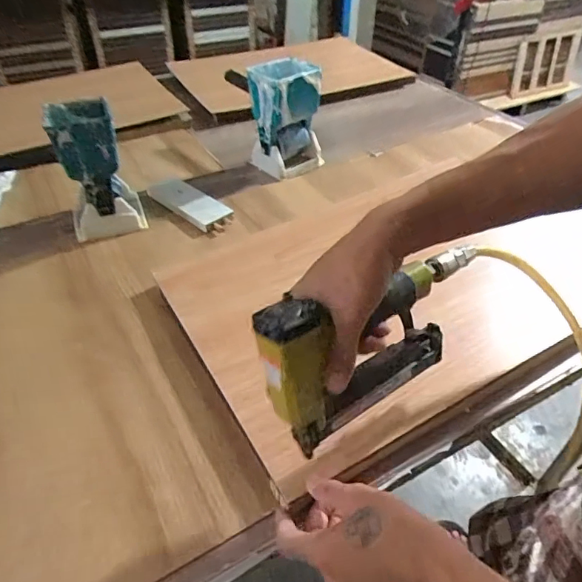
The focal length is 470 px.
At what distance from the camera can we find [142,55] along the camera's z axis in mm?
2310

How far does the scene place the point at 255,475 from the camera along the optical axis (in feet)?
1.51

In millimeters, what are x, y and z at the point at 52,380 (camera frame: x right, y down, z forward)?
(-273, 103, 540)

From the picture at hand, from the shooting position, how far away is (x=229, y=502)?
438 mm

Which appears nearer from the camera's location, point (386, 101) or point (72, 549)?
point (72, 549)

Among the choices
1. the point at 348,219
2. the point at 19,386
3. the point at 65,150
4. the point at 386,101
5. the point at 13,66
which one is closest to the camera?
the point at 19,386

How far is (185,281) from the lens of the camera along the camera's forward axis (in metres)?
0.62

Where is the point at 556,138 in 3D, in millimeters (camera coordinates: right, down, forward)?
(188, -108, 335)

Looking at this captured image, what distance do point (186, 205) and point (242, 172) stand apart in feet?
0.57

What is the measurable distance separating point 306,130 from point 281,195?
0.16 meters

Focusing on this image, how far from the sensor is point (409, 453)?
18.34 inches

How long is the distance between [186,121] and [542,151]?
85.1 cm

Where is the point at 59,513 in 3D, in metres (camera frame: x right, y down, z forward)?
(-0.209, 0.201, 0.426)

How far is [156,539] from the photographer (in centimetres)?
40.9

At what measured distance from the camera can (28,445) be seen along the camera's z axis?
48.1cm

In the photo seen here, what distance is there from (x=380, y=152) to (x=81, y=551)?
0.83m

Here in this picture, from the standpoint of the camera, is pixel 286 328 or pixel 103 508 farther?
pixel 103 508

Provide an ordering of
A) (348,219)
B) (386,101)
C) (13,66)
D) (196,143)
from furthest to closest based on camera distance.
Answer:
1. (13,66)
2. (386,101)
3. (196,143)
4. (348,219)

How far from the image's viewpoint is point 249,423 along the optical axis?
18.12 inches

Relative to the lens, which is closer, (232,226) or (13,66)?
(232,226)

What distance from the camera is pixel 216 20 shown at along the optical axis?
7.437 ft

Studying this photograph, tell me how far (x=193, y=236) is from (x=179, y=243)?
25mm

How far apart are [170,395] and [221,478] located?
113mm
